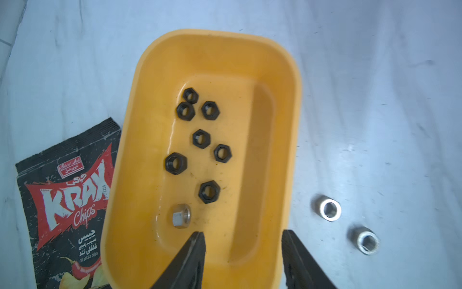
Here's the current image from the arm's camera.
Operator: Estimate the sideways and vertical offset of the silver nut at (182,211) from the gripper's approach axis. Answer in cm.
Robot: It's 6.4 centimetres to the left and 6.2 centimetres down in the gripper's frame.
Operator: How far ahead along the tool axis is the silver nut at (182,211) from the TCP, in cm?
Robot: Close to 7.3 centimetres.
